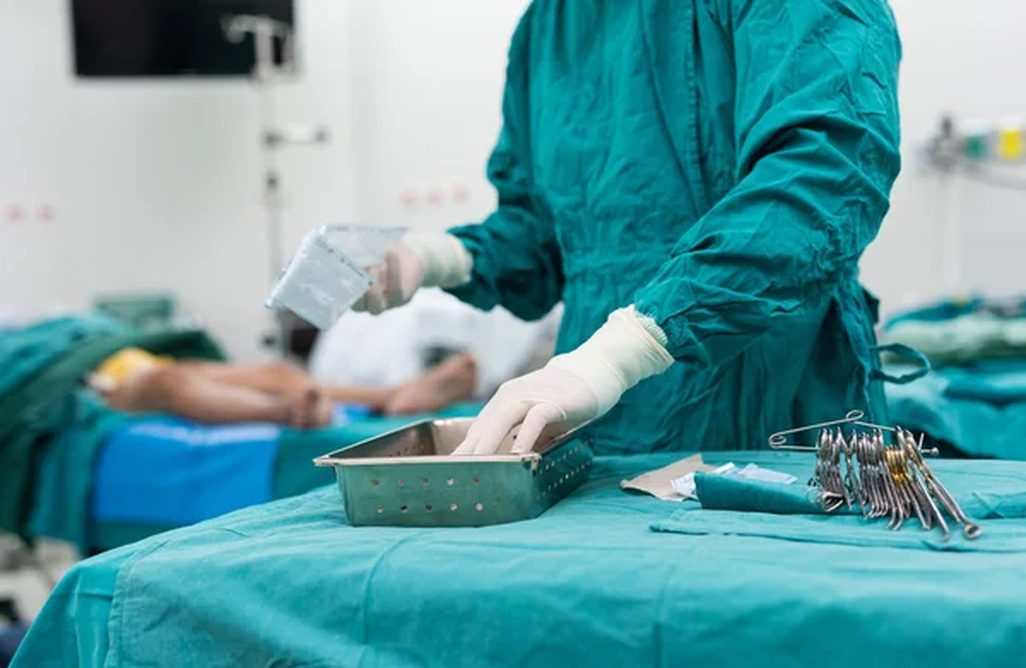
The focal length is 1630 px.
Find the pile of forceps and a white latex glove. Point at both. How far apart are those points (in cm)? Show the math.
Pile of forceps: at (878, 474), depth ≈ 150.4 cm
White latex glove: at (571, 385), depth ≈ 158.3 cm
Difference across the image ≈ 29.1 cm
Depth difference = 158.3 - 150.4 = 7.9 cm
Straight-line distance = √(difference across the image² + depth difference²) = √(29.1² + 7.9²) = 30.2 cm
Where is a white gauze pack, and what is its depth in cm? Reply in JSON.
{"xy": [332, 272], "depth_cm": 178.6}
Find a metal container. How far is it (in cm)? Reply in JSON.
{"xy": [454, 480], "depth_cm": 150.8}
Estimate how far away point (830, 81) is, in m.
1.612
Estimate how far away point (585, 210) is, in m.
1.895
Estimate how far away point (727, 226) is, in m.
1.578
